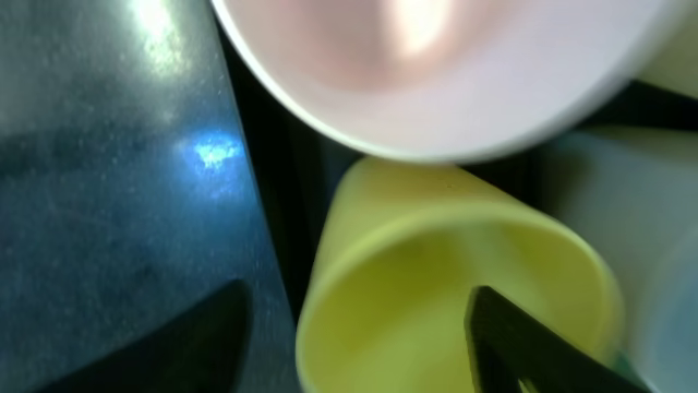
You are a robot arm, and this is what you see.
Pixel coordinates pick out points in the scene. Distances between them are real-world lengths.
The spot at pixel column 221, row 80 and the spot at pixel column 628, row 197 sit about 0.152 metres from each other.
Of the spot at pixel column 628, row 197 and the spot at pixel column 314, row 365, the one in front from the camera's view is the spot at pixel column 314, row 365.
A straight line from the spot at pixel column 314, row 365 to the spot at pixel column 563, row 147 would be 0.132 metres long.
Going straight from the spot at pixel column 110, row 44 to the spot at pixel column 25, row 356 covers 0.177 metres.
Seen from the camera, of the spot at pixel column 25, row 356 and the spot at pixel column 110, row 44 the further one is the spot at pixel column 25, row 356.
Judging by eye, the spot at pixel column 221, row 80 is 0.142 metres from the camera.
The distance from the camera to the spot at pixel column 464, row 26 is 0.130 metres.
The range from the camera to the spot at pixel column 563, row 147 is 0.148 metres.
